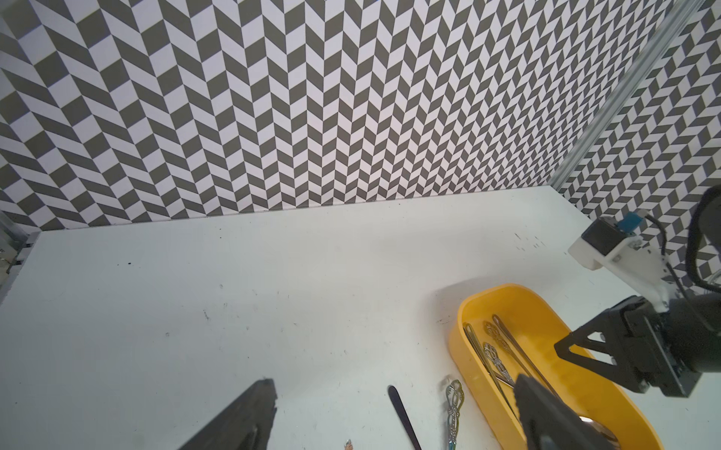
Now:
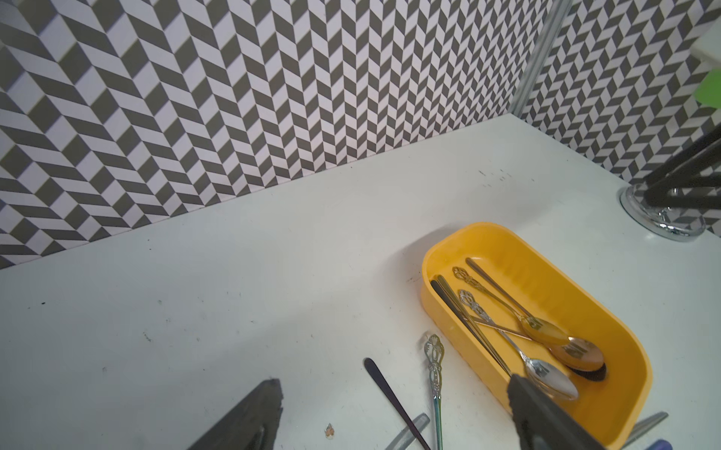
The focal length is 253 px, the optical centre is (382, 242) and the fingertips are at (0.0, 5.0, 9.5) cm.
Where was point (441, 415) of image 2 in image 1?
out of view
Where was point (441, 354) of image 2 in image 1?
[461, 400]
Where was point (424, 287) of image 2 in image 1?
[456, 332]
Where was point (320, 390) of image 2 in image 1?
[345, 405]
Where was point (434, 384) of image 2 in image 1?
[451, 428]
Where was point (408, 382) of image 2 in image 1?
[426, 420]
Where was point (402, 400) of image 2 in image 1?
[418, 435]
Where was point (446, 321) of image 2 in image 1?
[472, 369]
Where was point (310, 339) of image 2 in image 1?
[341, 354]
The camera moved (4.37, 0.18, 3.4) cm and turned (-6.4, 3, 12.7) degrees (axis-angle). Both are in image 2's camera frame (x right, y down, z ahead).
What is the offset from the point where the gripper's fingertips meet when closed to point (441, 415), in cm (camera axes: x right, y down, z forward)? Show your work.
Same point in image 1: out of view, so can't triangulate
Depth ≈ 27.4 cm
Right of the camera ≈ 6.3 cm
Down from the camera ≈ 17.6 cm
Offset = (right, down, depth) - fingertips = (6.3, 17.6, 27.4) - (0.0, 5.0, 9.5) = (6.3, 12.6, 17.9) cm
Between the fingers? no
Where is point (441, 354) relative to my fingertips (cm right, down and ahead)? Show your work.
Same point in image 1: (461, 400)
Lens distortion: small, but non-square pixels can throw off triangulation
Depth ≈ 31.2 cm
Right of the camera ≈ 7.2 cm
Down from the camera ≈ 12.9 cm
Offset = (right, down, depth) - fingertips = (7.2, 12.9, 31.2) - (0.0, 5.0, 9.5) = (7.2, 7.9, 21.7) cm
Between the fingers? no
